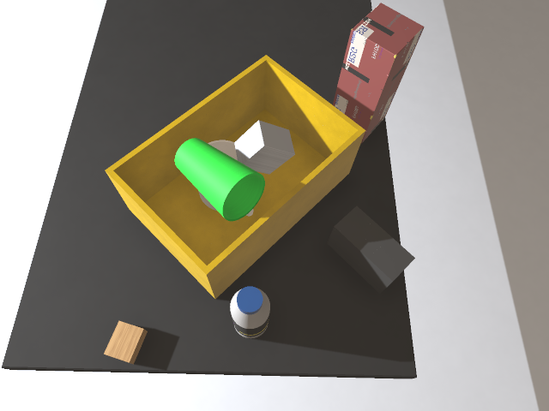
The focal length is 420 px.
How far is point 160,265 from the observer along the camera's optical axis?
622 millimetres

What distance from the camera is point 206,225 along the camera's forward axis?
0.650 m

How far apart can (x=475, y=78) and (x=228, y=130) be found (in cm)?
135.0

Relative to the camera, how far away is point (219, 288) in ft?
1.895

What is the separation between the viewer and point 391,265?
0.566 metres

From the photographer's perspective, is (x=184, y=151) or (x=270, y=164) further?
(x=270, y=164)

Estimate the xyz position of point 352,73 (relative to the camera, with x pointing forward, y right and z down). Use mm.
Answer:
(627, 116, -198)

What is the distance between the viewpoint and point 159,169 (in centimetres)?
63.4

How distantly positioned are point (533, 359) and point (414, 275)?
0.390m

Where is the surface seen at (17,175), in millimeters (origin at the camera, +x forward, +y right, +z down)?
(1396, -853, -98)

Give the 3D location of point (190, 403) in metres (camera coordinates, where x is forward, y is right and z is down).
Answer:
(1.115, -0.222, 0.527)

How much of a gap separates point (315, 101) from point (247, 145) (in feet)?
0.421

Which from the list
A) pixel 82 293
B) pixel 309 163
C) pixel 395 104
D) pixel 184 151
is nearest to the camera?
pixel 184 151

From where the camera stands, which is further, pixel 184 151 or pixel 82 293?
pixel 82 293

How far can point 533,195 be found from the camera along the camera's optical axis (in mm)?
1437

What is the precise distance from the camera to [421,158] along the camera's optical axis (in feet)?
4.877

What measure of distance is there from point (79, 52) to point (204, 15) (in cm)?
102.7

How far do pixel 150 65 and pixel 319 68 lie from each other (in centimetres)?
32.1

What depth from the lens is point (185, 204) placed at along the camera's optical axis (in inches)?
26.16

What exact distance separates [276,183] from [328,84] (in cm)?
23.8

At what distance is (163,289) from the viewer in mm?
606

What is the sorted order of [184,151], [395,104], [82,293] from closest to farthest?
[184,151] → [82,293] → [395,104]
